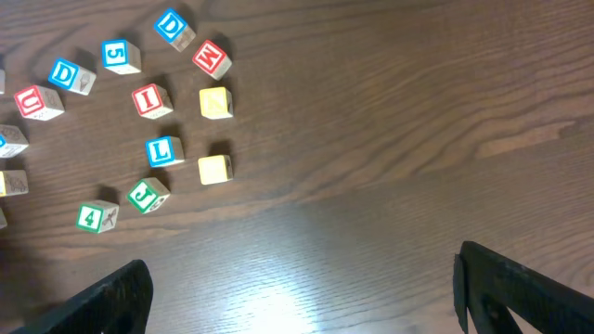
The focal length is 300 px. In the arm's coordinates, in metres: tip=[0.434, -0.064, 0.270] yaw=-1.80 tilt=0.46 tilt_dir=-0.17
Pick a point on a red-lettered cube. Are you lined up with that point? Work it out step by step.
Red-lettered cube: at (38, 100)
Where the gripper would land: (302, 201)
Error right in the image ≈ -0.313 m
Error up in the image ≈ 0.118 m
Image right, in the arm's axes = (cos(yaw), sin(yaw)) = (cos(-1.80), sin(-1.80)) = (-0.227, -0.974)
Image up, in the arm's axes = (-sin(yaw), cos(yaw)) = (0.974, -0.227)
Move = error right × image right + error up × image up = -0.313 × (-0.227, -0.974) + 0.118 × (0.974, -0.227) = (0.186, 0.278) m
Goal = tip + move = (0.434, -0.064) + (0.186, 0.278) = (0.620, 0.214) m
Distance to move = √(0.186² + 0.278²) = 0.334 m
Lined up (within 0.02 m)? 0.334 ≥ 0.02, so no
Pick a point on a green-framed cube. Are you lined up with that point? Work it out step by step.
Green-framed cube: at (149, 193)
Where the gripper would land: (302, 201)
Error right in the image ≈ -0.178 m
Error up in the image ≈ 0.009 m
Image right, in the arm's axes = (cos(yaw), sin(yaw)) = (cos(-1.80), sin(-1.80)) = (-0.227, -0.974)
Image up, in the arm's axes = (-sin(yaw), cos(yaw)) = (0.974, -0.227)
Move = error right × image right + error up × image up = -0.178 × (-0.227, -0.974) + 0.009 × (0.974, -0.227) = (0.049, 0.171) m
Goal = tip + move = (0.434, -0.064) + (0.049, 0.171) = (0.483, 0.107) m
Distance to move = √(0.049² + 0.171²) = 0.178 m
Lined up (within 0.02 m)? 0.178 ≥ 0.02, so no
